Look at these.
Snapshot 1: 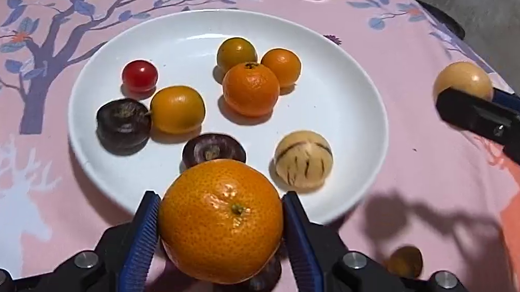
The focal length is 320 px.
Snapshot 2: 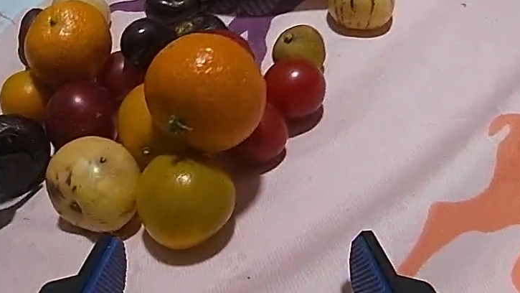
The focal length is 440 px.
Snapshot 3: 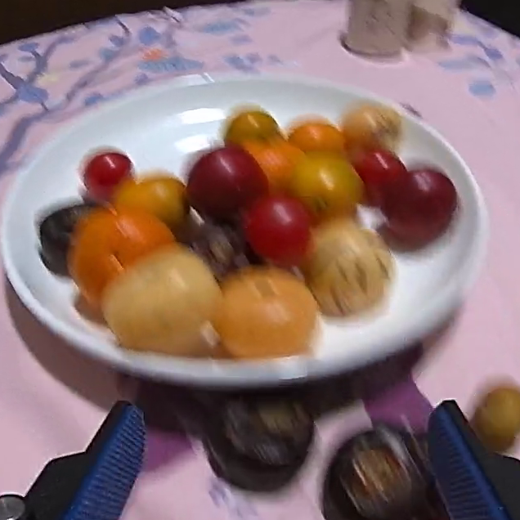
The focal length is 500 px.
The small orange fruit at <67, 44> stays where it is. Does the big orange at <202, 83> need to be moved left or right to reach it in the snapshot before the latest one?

left

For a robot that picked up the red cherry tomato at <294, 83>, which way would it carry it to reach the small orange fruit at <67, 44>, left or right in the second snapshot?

left

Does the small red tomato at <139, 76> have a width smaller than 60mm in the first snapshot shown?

yes

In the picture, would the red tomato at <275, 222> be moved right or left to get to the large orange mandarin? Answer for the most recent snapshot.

left

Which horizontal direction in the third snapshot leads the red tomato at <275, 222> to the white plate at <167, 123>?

left

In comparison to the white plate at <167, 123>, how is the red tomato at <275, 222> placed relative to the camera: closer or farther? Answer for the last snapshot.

closer

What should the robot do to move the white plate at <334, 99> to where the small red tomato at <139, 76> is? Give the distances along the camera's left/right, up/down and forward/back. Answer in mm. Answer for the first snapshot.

174mm left / 17mm up / 25mm back

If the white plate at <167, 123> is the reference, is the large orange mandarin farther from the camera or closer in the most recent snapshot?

closer

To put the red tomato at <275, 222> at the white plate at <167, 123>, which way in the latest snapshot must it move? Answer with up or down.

up

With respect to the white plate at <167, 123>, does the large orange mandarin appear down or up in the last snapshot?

down

